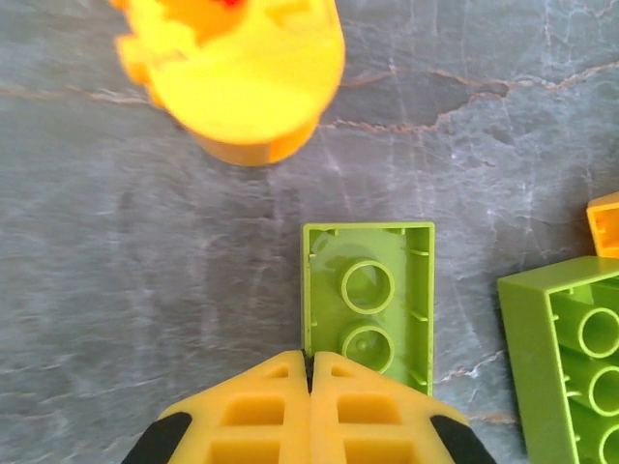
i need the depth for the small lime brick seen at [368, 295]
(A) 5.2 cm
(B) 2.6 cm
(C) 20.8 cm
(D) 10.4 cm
(D) 10.4 cm
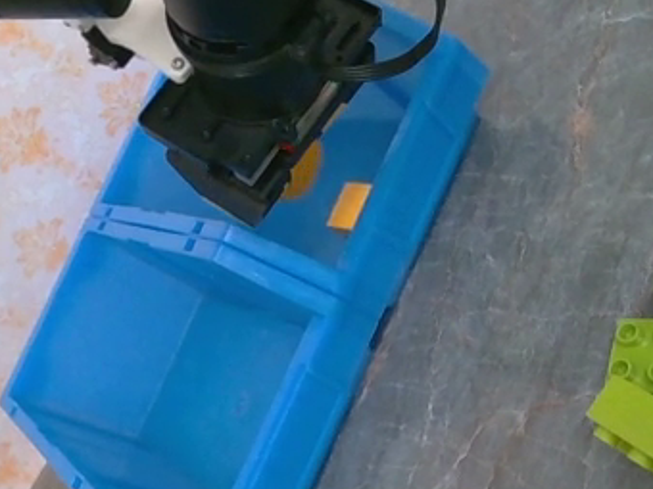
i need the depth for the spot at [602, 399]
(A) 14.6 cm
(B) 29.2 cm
(B) 29.2 cm
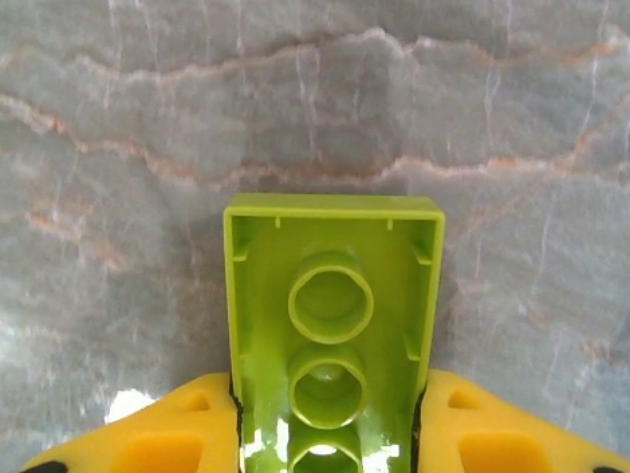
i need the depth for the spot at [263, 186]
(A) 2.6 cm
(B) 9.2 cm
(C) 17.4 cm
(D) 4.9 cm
(B) 9.2 cm
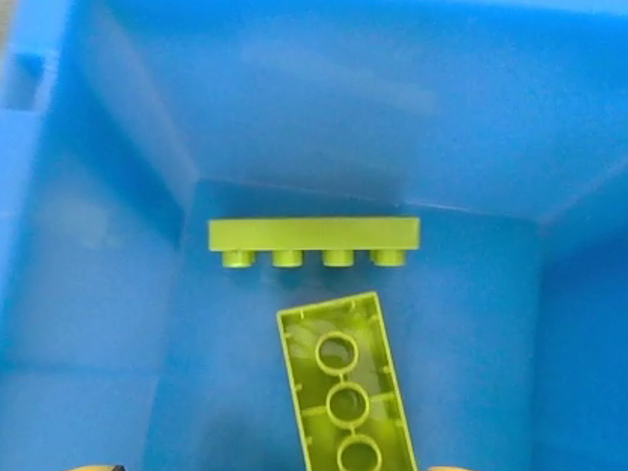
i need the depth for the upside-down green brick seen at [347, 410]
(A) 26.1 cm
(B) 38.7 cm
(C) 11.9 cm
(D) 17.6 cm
(D) 17.6 cm
